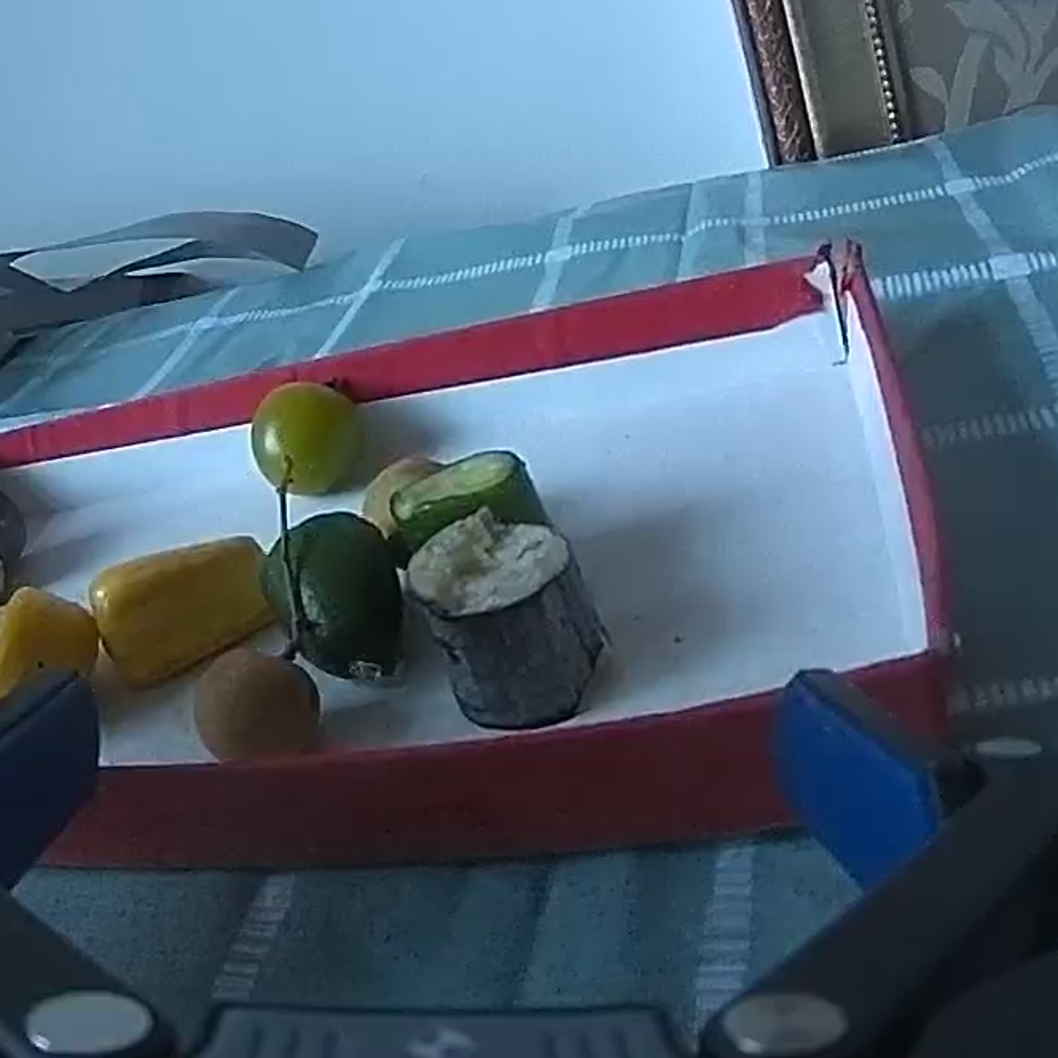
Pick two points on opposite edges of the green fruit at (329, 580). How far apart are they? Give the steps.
Real span ≈ 3.9 cm
Endpoints: (313, 518), (354, 678)
Span in the image = √((354 − 313)² + (678 − 518)²) = 165 px
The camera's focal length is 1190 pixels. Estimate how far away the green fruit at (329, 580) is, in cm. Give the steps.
Depth = focal length × real span / span in the image = 1190 × 3.9 / 165 = 28.1 cm
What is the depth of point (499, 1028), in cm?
5.7
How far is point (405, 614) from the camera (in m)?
0.29
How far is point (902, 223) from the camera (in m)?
0.44
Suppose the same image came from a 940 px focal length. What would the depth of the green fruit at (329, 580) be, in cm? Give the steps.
Depth = focal length × real span / span in the image = 940 × 3.9 / 165 = 22.2 cm
